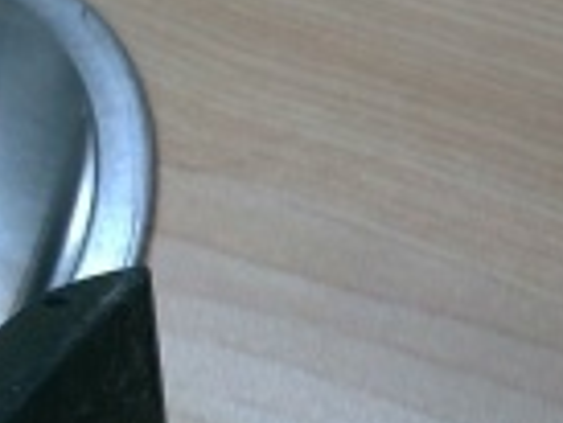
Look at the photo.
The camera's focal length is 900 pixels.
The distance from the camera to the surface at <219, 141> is 16.8 cm.
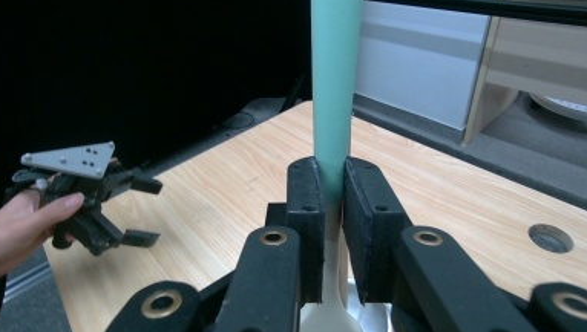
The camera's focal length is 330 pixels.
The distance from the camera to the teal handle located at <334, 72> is 8.0 cm.
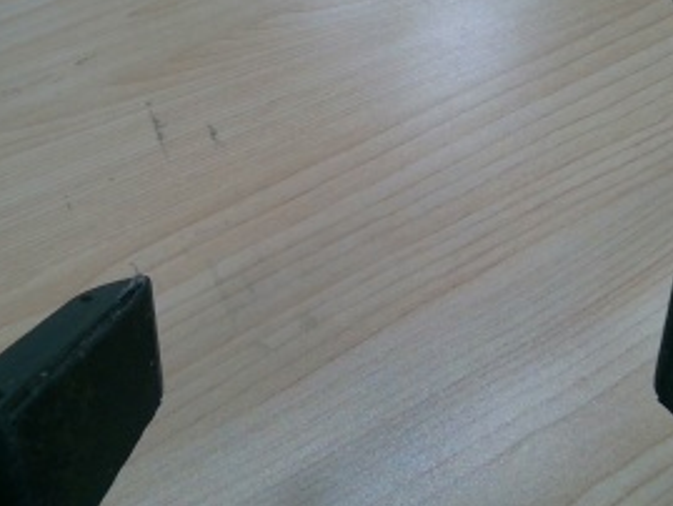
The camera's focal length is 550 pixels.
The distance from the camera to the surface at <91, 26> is 29.3 cm.
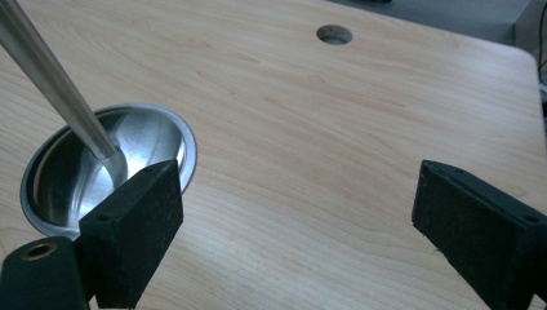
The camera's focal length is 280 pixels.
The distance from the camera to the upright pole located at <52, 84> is 17.6 cm.
